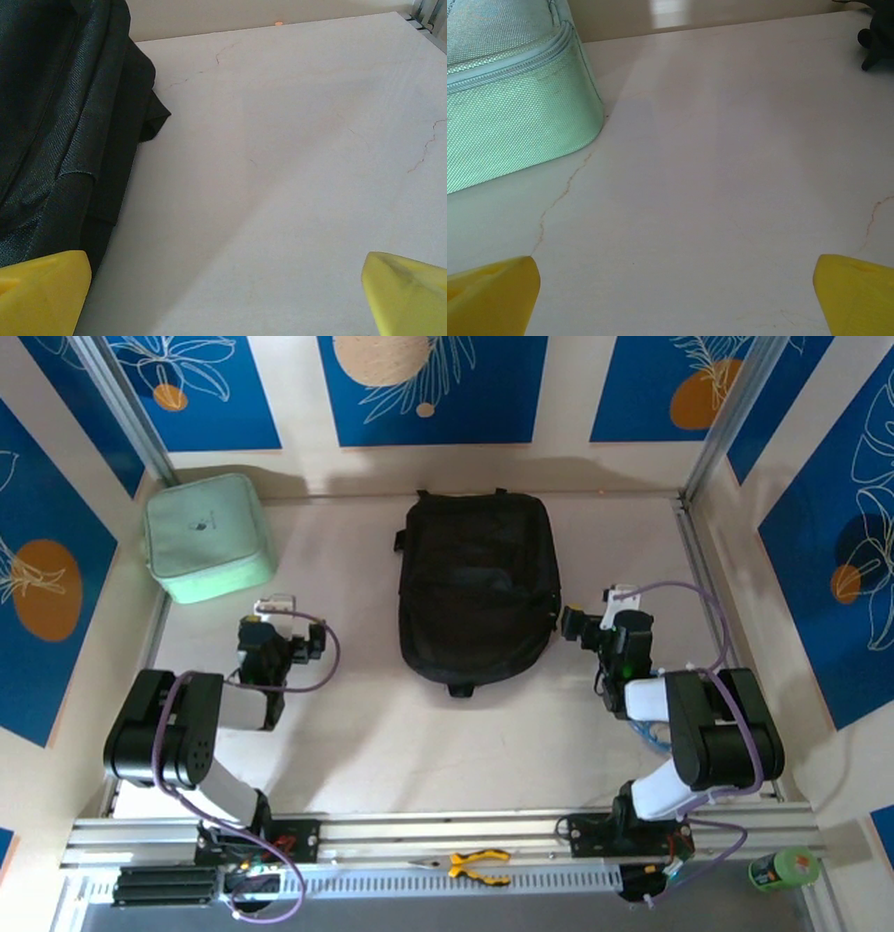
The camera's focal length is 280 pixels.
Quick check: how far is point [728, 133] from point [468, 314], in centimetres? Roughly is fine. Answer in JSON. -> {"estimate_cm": 20}
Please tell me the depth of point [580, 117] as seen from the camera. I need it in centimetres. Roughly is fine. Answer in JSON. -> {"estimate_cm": 22}
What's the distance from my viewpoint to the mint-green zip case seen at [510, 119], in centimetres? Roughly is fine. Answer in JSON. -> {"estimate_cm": 19}
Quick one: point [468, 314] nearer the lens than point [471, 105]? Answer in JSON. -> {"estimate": true}
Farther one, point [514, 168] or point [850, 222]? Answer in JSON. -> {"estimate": "point [514, 168]"}
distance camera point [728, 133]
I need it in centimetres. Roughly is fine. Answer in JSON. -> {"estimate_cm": 23}
